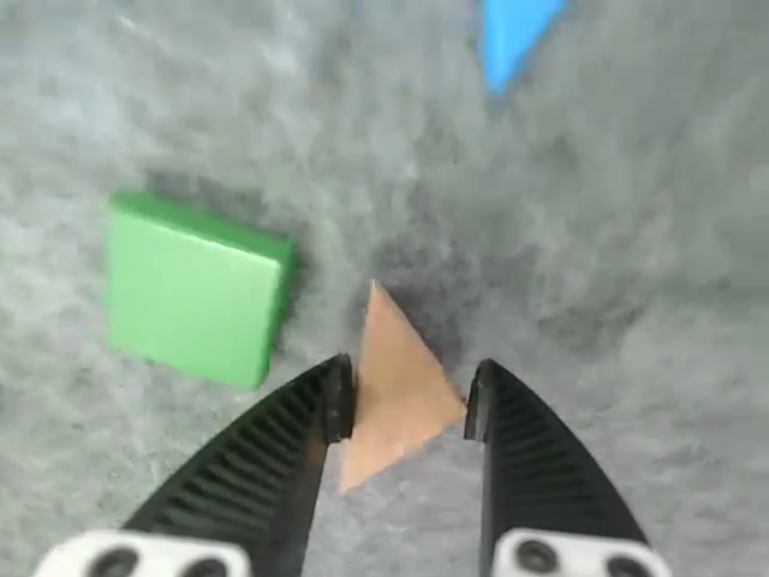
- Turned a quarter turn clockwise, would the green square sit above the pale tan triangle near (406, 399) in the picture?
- yes
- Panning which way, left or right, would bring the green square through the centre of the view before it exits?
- left
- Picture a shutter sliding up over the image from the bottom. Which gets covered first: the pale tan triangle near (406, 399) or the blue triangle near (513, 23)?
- the pale tan triangle
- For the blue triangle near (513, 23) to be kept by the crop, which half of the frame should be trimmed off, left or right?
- left
